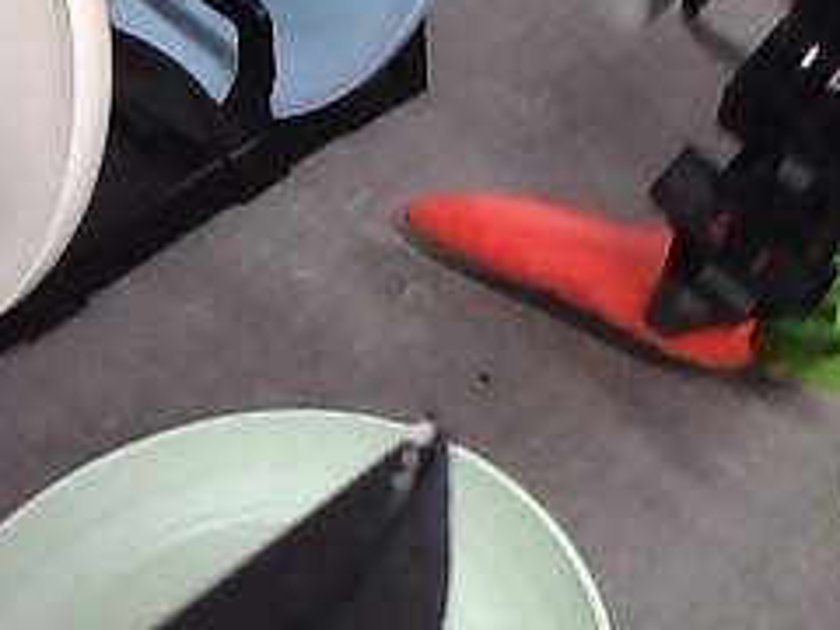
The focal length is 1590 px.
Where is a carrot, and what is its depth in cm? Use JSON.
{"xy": [582, 260], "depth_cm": 55.2}
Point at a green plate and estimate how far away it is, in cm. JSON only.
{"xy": [148, 523], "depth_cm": 47.8}
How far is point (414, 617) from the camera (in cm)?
12.1
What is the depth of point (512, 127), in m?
0.634
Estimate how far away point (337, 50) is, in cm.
58.7
